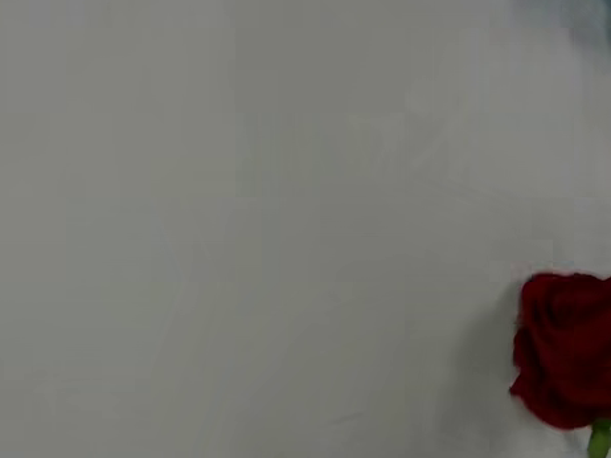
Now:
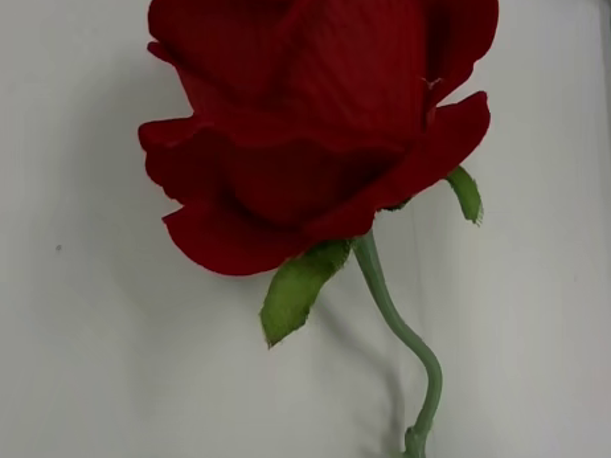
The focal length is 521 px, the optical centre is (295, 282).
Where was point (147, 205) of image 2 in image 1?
[490, 374]
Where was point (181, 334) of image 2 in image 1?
[505, 440]
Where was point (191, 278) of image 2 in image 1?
[509, 411]
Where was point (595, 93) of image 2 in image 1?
out of view
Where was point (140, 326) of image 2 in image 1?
[487, 436]
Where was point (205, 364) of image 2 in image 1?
[515, 456]
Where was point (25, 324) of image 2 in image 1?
[438, 435]
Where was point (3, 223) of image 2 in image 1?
[430, 385]
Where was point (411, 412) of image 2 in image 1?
out of view
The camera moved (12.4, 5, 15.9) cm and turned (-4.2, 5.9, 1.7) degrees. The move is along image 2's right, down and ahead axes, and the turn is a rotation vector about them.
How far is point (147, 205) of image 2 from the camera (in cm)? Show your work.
In image 1: (490, 374)
Lens distortion: small
With the camera's turn undone = (490, 374) rotated by (4.2, -5.9, -1.7) degrees = (431, 328)
Parallax in x = 431 - 147 = 284 px
Pixels from centre = 431 - 295 = 136 px
Depth = (focal length * move right - pixels from centre * move ahead) / parallax = (521 * 12.4 - 136 * 15.9) / 284 = (6460.4 - 2162.4) / 284 = 4298 / 284 = 15.1 cm
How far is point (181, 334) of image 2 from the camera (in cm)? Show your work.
In image 1: (505, 440)
Lens distortion: small
With the camera's turn undone = (505, 440) rotated by (4.2, -5.9, -1.7) degrees = (445, 389)
Parallax in x = 445 - 181 = 264 px
Pixels from centre = 445 - 295 = 150 px
Depth = (focal length * move right - pixels from centre * move ahead) / parallax = (521 * 12.4 - 150 * 15.9) / 264 = (6460.4 - 2385) / 264 = 4075.4 / 264 = 15.4 cm
